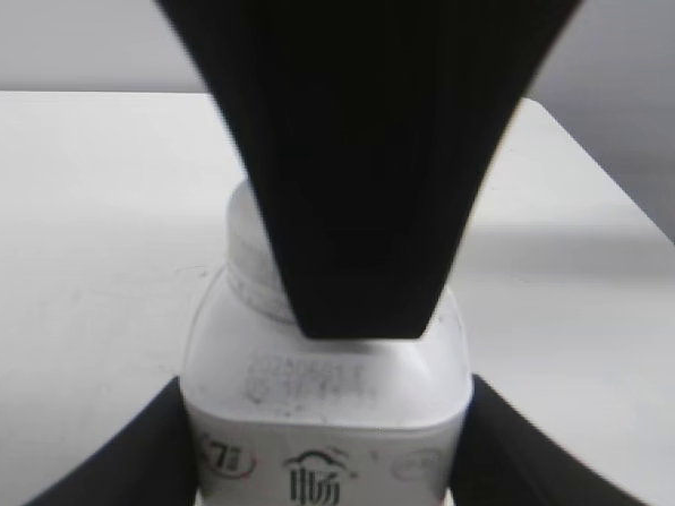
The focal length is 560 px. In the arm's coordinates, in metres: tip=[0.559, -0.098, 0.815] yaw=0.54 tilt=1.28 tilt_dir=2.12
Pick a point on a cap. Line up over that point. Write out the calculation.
Cap: at (247, 255)
Where the gripper would land: (325, 417)
Error right in the image ~ -0.012 m
Error up in the image ~ 0.003 m
Image right, in the arm's axes = (cos(yaw), sin(yaw)) = (cos(0.54), sin(0.54)) = (0.858, 0.514)
Image up, in the arm's axes = (-sin(yaw), cos(yaw)) = (-0.514, 0.858)
Move = error right * image right + error up * image up = -0.012 * (0.858, 0.514) + 0.003 * (-0.514, 0.858) = (-0.012, -0.004) m
Goal = tip + move = (0.559, -0.098) + (-0.012, -0.004) = (0.547, -0.102) m
Length of the move = sqrt((-0.012)**2 + (-0.004)**2) = 0.013 m
Already lined up (within 0.02 m)? 0.013 < 0.02, so yes
